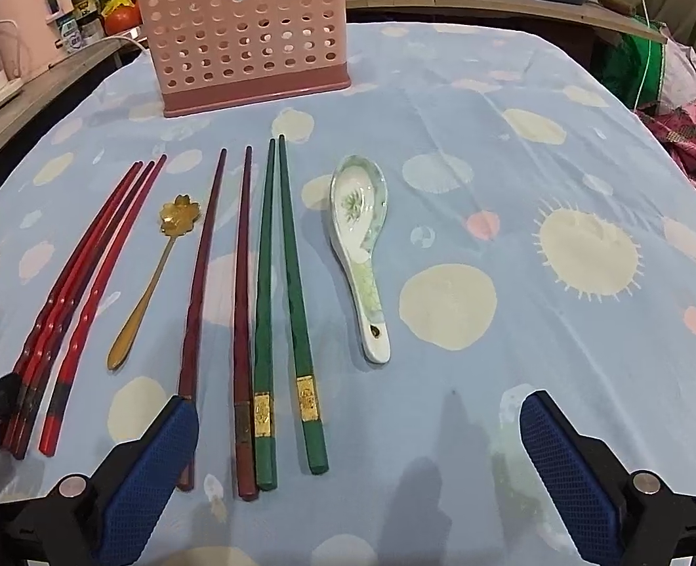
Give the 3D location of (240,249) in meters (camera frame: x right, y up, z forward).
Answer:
(-0.059, 0.018, 0.218)

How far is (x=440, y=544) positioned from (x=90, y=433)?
159mm

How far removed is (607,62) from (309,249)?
0.944 metres

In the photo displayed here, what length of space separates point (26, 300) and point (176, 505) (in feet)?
0.609

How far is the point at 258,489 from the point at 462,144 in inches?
9.83

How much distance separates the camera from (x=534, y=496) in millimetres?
126

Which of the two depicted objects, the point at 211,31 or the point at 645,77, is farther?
the point at 645,77

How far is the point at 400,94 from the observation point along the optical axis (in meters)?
0.323

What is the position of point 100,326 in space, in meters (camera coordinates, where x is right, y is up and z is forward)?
(-0.137, -0.024, 0.194)

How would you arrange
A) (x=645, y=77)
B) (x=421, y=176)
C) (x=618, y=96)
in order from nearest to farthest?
(x=421, y=176) → (x=645, y=77) → (x=618, y=96)

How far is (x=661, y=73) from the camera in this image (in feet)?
2.071

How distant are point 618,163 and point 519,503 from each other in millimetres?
261

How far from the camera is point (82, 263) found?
22.7 centimetres

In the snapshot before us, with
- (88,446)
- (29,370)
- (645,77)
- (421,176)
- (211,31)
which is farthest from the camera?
(645,77)

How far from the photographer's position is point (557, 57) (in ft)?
1.379

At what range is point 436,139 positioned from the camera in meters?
0.276

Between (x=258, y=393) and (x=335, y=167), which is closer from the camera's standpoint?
(x=258, y=393)

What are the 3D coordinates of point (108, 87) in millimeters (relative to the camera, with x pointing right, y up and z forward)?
(-336, 273, 449)

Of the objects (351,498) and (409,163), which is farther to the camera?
(409,163)

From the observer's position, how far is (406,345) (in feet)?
0.572

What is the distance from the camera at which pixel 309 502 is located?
0.134 metres

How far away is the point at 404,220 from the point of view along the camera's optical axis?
223mm

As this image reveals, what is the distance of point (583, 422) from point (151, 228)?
0.868 ft
